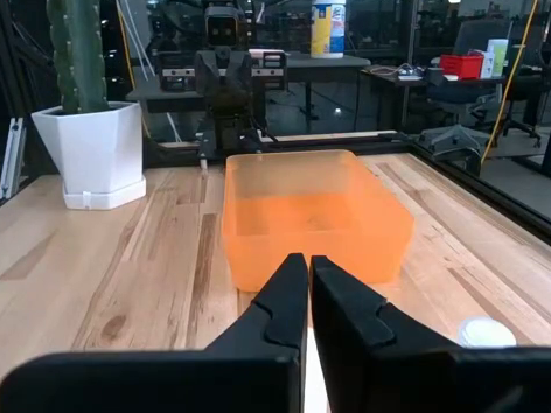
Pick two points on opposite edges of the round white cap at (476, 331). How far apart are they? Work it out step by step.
Actual span ≈ 3.1 cm
Edges: (459, 331), (510, 331)
Span in pixels = 510 − 459 = 51 px
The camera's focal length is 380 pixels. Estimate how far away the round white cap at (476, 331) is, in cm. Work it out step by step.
Distance from the camera = focal length × actual span / span in pixels = 380 × 3.1 / 51 = 23.1 cm
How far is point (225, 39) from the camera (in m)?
0.54
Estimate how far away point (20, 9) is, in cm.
62.1
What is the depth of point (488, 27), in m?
2.77
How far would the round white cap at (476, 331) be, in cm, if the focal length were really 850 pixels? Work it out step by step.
Distance from the camera = focal length × actual span / span in pixels = 850 × 3.1 / 51 = 51.7 cm
